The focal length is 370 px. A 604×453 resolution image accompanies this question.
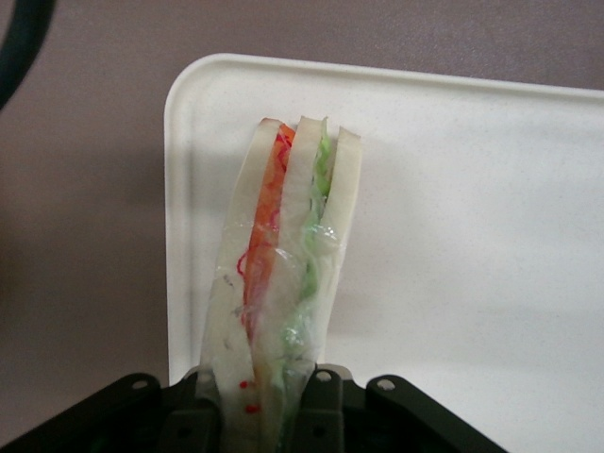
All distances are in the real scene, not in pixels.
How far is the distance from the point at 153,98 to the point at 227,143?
0.161ft

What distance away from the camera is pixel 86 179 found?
22.1 cm

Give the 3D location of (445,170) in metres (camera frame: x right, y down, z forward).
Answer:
(0.075, -0.033, 0.195)

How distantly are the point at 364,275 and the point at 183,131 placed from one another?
0.131 metres

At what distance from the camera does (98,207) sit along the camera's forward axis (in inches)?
8.89

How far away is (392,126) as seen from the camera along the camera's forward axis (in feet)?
0.627

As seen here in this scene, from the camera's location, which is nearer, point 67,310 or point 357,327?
point 357,327

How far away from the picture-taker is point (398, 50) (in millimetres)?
182

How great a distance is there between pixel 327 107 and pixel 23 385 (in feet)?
0.991

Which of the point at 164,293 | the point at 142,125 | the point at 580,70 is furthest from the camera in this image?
the point at 164,293

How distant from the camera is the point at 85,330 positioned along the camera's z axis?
0.255 metres

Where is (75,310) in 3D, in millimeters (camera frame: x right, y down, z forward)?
(-158, 54, 251)

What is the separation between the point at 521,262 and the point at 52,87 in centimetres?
28.4

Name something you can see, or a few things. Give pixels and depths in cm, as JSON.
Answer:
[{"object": "sandwich", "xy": [283, 274], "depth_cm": 12.7}]

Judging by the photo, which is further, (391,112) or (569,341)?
(569,341)

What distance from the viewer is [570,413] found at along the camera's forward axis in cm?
23.1

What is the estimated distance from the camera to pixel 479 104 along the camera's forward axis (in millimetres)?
184

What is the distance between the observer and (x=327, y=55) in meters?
0.186
